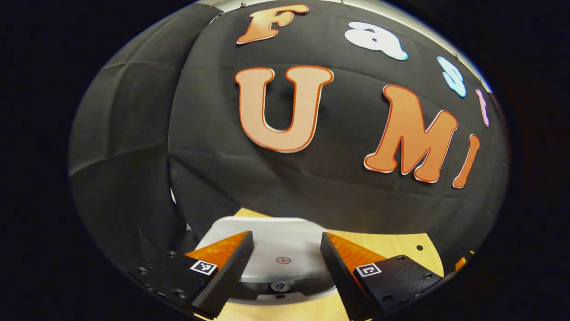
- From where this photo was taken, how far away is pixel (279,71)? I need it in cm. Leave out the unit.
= 41.8
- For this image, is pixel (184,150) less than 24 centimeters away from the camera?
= Nope
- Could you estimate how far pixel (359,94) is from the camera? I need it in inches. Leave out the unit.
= 14.6
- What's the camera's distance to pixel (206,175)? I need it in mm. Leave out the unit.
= 598
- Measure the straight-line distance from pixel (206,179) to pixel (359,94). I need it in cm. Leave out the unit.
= 70.9
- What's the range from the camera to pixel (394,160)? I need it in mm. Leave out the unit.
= 399
